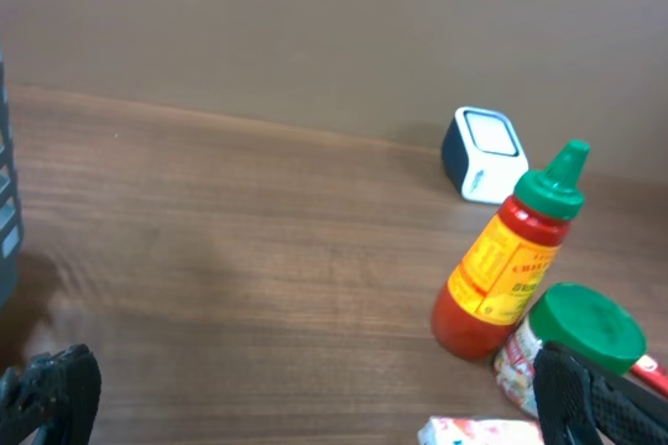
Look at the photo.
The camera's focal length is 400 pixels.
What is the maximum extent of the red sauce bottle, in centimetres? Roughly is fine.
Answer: 18
